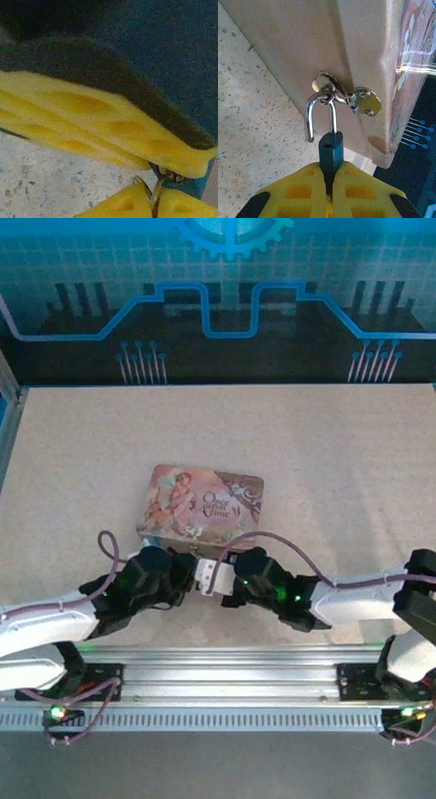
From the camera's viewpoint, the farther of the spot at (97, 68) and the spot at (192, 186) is the spot at (192, 186).
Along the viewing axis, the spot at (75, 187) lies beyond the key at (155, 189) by 6.7 cm.
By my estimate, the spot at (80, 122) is 6.1 cm from the camera.
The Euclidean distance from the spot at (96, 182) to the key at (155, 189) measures 7.4 cm.
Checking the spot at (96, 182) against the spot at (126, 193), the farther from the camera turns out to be the spot at (96, 182).
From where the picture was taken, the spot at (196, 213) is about 7.7 cm away.
